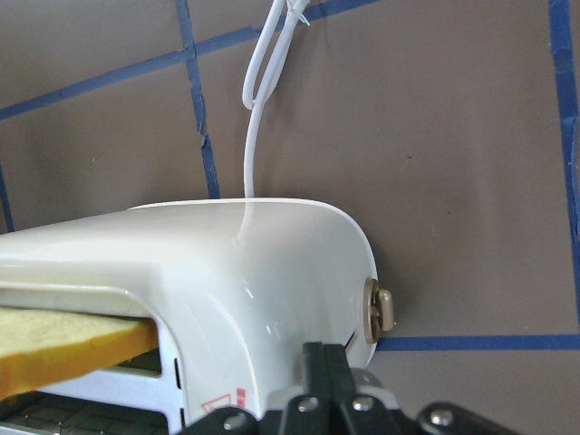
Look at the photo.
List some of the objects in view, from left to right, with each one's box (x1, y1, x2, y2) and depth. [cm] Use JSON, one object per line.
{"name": "yellow bread slice", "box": [0, 307, 158, 401], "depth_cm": 13.8}
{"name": "white toaster", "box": [0, 198, 376, 433], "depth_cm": 15.5}

